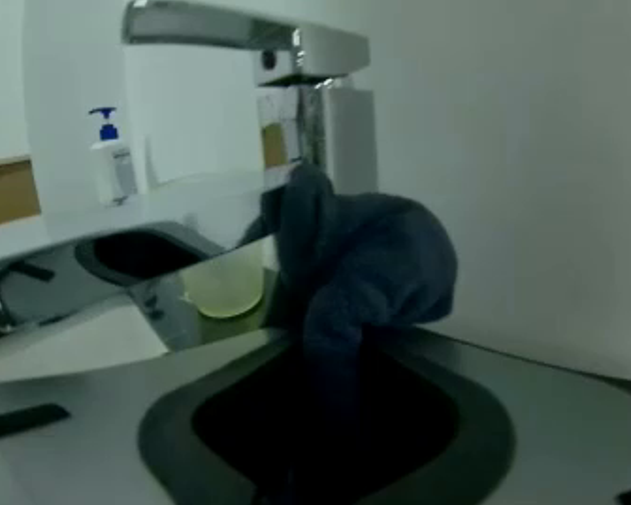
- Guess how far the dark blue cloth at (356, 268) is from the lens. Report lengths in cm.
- Around 9.9 cm
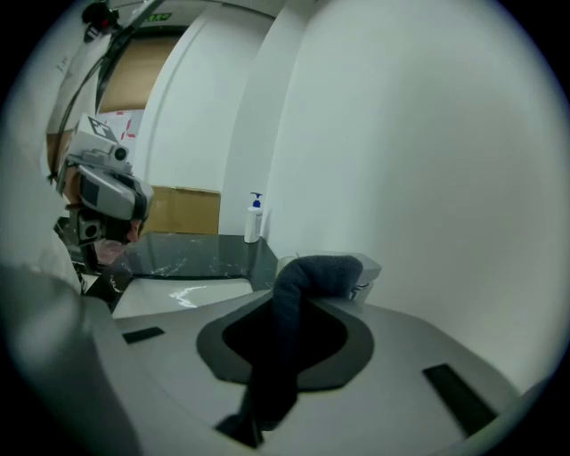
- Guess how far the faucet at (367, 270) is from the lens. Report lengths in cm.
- Around 13.0 cm
